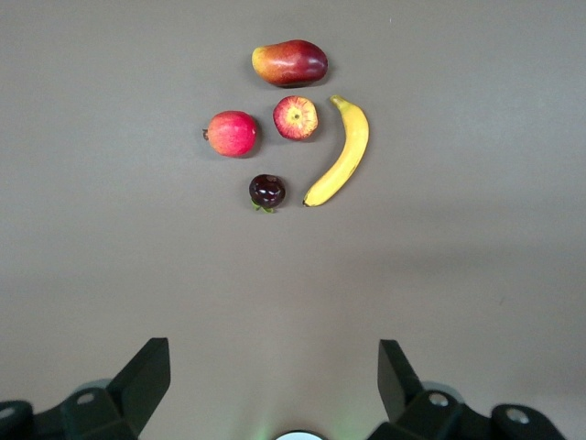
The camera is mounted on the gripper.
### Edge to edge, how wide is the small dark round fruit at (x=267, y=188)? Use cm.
Roughly 6.0 cm

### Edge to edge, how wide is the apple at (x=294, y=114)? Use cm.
Roughly 6.9 cm

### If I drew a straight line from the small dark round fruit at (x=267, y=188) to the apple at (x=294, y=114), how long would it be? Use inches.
Roughly 4.9 in

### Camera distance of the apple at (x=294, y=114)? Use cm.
Roughly 55.4 cm

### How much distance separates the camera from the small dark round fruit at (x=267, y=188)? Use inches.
Roughly 23.2 in

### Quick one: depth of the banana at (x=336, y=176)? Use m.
Roughly 0.592 m

